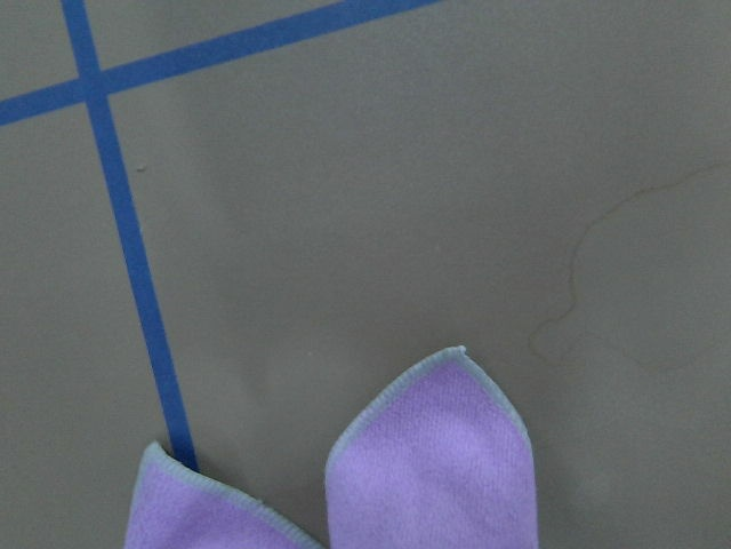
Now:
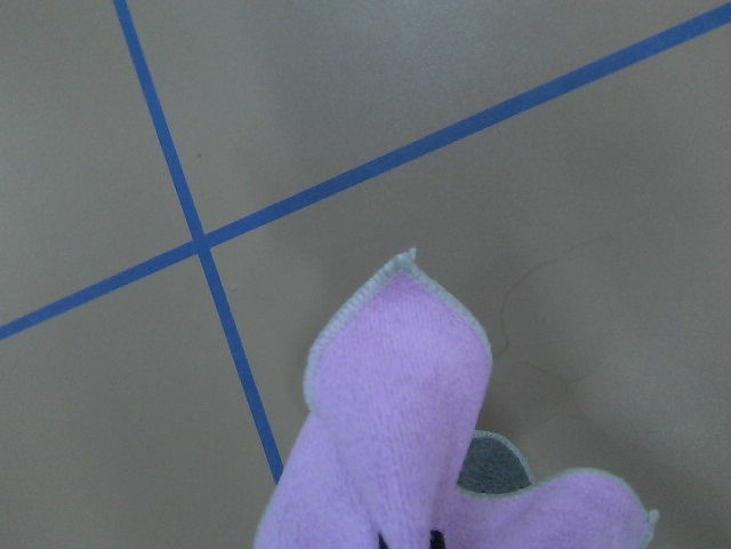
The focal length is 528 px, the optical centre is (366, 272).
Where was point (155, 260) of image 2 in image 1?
[12, 104]
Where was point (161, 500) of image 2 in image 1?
out of view
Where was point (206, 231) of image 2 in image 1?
[101, 66]
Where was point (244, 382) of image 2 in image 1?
[146, 319]
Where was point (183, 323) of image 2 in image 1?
[51, 214]
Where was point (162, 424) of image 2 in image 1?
[4, 371]
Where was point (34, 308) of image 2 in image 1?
out of view
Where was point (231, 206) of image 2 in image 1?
[150, 28]
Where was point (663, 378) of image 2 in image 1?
out of view
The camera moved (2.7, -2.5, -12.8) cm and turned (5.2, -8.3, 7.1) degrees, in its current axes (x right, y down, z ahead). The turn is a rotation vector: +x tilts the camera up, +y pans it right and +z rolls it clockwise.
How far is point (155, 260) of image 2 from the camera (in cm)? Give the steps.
Same point in image 1: (12, 104)
Lens distortion: small
Without the rotation = (12, 104) rotated by (-5.2, 8.3, -7.1) degrees = (106, 202)
Disparity in y = 202 − 260 = -58 px
Pixels from centre = 202 − 272 = -70 px
Depth = (focal length × move down − pixels from centre × move ahead) ÷ disparity = (528 × (-2.5) − (-70) × (-12.8)) ÷ (-58) = (-1320 − 896) ÷ (-58) = -2216 ÷ (-58) = 38.2 cm
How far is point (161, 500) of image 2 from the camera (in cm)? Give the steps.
Same point in image 1: out of view, so can't triangulate
Depth by eye ≈ 38.8 cm
